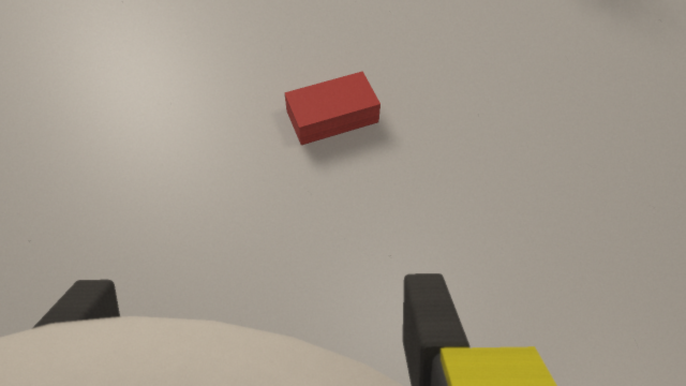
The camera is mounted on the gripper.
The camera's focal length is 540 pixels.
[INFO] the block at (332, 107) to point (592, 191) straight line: 0.142 m
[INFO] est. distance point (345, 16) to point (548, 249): 0.193 m
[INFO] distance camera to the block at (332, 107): 0.289 m
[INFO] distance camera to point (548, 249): 0.264 m
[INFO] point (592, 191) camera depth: 0.282 m
